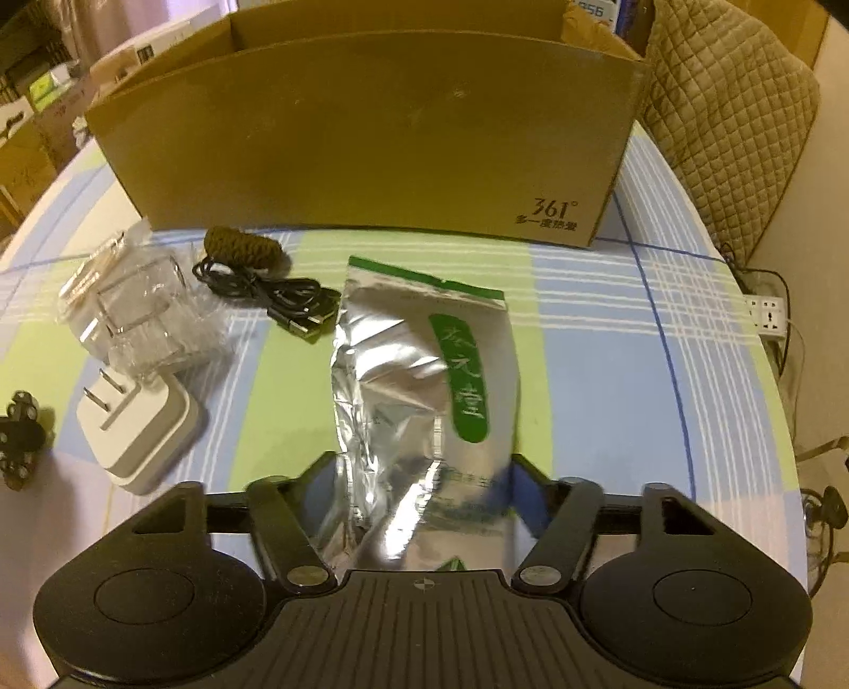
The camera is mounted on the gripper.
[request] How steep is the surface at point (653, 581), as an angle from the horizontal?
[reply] 49°
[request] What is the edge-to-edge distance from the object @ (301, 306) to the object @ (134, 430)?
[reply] 5.8 cm
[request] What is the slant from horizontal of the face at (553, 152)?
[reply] 88°
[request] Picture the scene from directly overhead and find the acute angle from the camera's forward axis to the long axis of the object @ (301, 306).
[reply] 62°
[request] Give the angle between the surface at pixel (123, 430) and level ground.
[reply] 3°
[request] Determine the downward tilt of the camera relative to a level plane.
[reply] 58°
